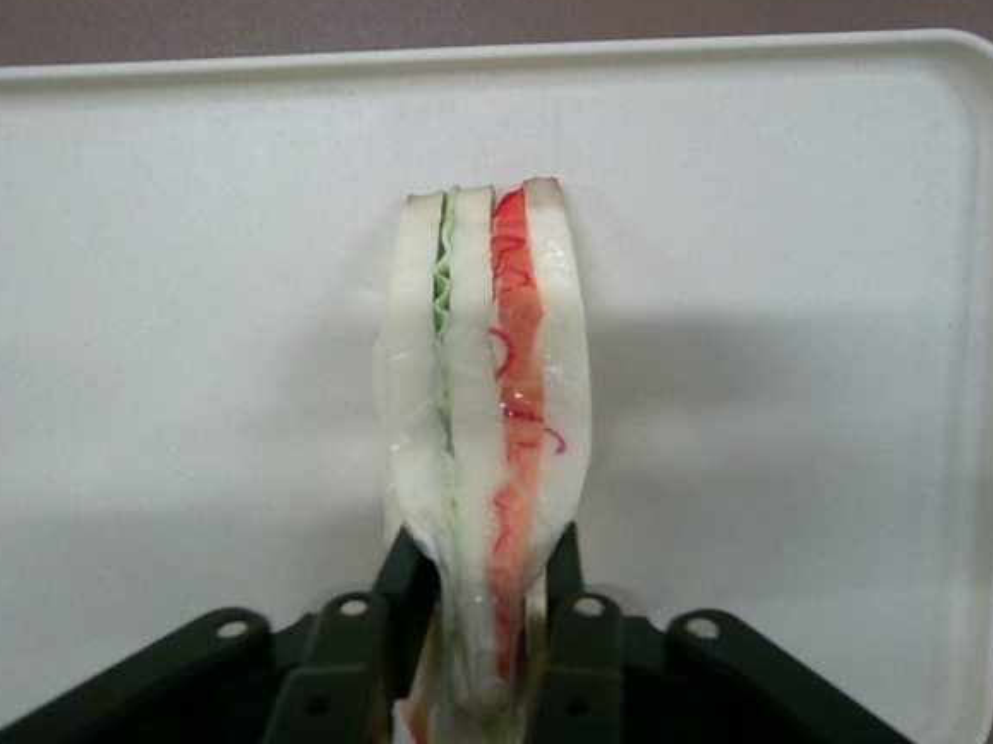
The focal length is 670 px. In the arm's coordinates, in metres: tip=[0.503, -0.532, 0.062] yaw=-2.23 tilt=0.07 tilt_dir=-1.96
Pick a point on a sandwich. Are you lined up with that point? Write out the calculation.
Sandwich: at (486, 384)
Where the gripper would land: (492, 554)
Offset right in the image: about 0.000 m
Offset up in the image: about 0.044 m
Image right, in the arm's axes = (cos(yaw), sin(yaw)) = (cos(-2.23), sin(-2.23)) = (-0.612, -0.790)
Image up, in the arm's axes = (-sin(yaw), cos(yaw)) = (0.790, -0.612)
Move = offset right * image right + offset up * image up = 0.000 * (-0.612, -0.790) + 0.044 * (0.790, -0.612) = (0.035, -0.027) m
New position = tip + move = (0.503, -0.532) + (0.035, -0.027) = (0.538, -0.559) m
Length of the move = sqrt(0.035^2 + (-0.027)^2) = 0.044 m
Lined up (within 0.02 m)? 0.044 >= 0.02, so no
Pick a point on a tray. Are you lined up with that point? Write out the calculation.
Tray: at (812, 264)
Where the gripper would land: (492, 554)
Offset right in the image: about 0.105 m
Offset up in the image: about 0.067 m
Image right, in the arm's axes = (cos(yaw), sin(yaw)) = (cos(-2.23), sin(-2.23)) = (-0.612, -0.790)
Image up, in the arm's axes = (-sin(yaw), cos(yaw)) = (0.790, -0.612)
Move = offset right * image right + offset up * image up = 0.105 * (-0.612, -0.790) + 0.067 * (0.790, -0.612) = (-0.011, -0.124) m
New position = tip + move = (0.503, -0.532) + (-0.011, -0.124) = (0.492, -0.656) m
Length of the move = sqrt((-0.011)^2 + (-0.124)^2) = 0.124 m
Lined up (within 0.02 m)? 0.124 >= 0.02, so no
